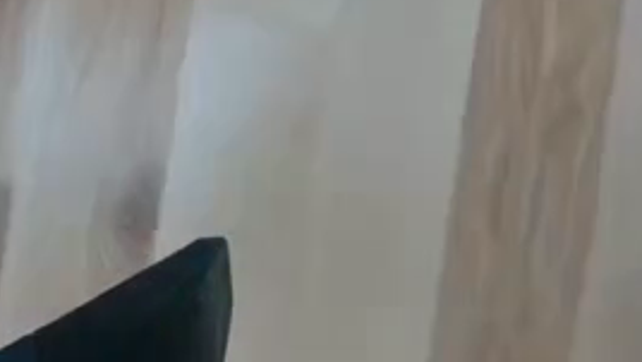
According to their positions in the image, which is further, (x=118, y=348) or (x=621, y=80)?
(x=621, y=80)

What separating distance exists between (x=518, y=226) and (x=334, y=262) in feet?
0.194

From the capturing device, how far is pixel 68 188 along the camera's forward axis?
0.784ft

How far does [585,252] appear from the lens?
0.244 metres

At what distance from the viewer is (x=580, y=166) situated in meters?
0.242

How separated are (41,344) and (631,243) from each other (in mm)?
210

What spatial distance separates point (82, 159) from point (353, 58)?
0.286ft

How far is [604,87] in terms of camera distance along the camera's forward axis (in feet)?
0.790

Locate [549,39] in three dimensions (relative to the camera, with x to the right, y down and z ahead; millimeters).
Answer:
(73, -45, 240)

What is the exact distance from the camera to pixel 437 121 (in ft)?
0.788

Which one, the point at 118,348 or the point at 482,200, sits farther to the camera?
the point at 482,200

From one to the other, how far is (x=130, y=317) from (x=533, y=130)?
0.604 feet

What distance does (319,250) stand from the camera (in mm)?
242

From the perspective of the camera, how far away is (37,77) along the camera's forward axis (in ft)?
0.776

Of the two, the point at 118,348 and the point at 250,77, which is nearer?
the point at 118,348

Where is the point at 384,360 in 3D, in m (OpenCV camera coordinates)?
(0.020, 0.056, 0.244)

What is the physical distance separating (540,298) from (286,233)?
8.3 centimetres

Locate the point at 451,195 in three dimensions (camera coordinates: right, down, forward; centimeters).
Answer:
(4.1, 0.4, 24.2)

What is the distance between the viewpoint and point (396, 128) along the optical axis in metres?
0.240

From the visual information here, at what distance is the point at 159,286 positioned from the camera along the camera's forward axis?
0.090 m
